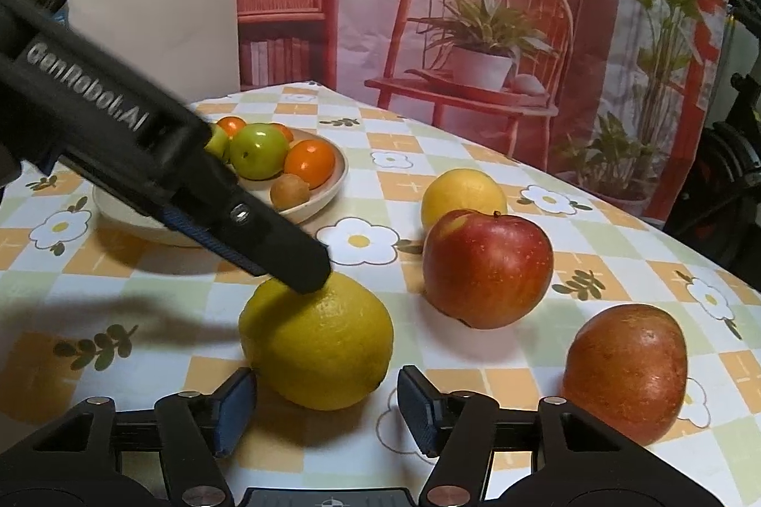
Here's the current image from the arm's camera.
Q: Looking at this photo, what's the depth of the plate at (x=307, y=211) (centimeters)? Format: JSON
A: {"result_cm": 26.0}
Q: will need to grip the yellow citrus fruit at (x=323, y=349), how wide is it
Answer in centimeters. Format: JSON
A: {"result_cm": 5.2}
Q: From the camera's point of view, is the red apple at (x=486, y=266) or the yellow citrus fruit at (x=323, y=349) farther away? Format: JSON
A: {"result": "red apple"}
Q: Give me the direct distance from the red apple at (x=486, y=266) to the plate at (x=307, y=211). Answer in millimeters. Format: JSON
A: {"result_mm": 124}
